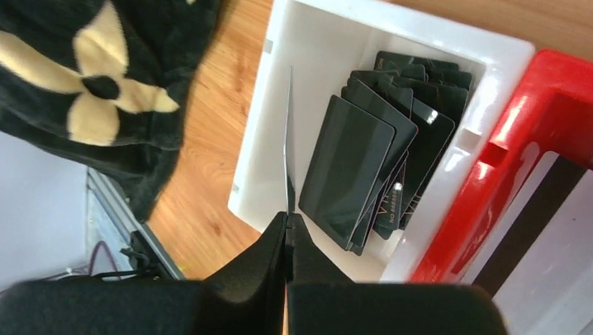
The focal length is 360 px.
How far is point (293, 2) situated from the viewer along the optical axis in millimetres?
173

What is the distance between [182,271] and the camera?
1.535ft

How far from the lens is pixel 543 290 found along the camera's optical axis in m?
0.164

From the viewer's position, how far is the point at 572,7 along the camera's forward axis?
0.158 m

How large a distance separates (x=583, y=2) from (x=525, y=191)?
8.7 centimetres

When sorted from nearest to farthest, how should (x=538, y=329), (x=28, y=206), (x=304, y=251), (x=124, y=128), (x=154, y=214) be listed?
(x=304, y=251) → (x=538, y=329) → (x=124, y=128) → (x=154, y=214) → (x=28, y=206)

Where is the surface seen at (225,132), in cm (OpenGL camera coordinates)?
(-7.0, 3.5, -35.5)

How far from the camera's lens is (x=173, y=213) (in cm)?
46.1

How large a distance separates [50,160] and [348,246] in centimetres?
61.0

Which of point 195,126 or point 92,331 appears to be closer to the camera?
point 92,331

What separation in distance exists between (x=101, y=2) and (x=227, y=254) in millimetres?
259

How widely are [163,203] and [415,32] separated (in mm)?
419

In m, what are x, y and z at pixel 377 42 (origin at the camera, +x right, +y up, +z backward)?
(0.049, 0.075, -0.213)

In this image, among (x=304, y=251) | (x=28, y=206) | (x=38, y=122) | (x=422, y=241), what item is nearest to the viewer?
(x=304, y=251)

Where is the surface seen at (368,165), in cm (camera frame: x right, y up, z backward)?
(4.4, 0.1, -21.7)

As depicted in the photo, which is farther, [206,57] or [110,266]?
[110,266]

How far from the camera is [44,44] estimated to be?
284 millimetres

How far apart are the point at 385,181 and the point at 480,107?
9.5 centimetres

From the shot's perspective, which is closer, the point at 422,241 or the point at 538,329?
the point at 422,241

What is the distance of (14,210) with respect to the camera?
628 millimetres

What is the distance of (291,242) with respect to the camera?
0.108m

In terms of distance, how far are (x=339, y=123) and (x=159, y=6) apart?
19.3 cm

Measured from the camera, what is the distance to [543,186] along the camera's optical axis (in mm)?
161
